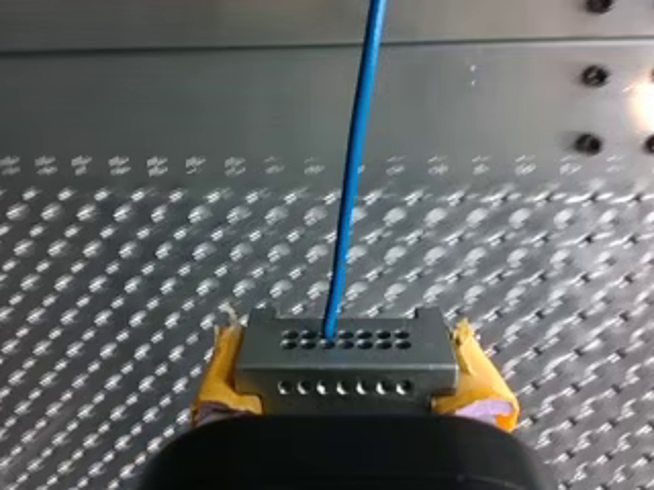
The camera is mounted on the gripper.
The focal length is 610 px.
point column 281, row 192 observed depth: 31 cm
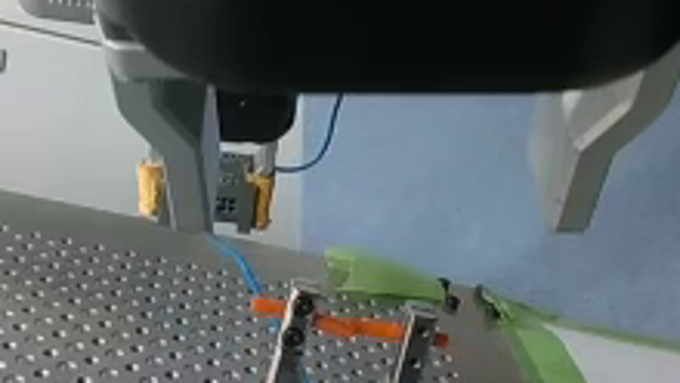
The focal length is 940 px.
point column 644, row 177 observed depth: 94 cm
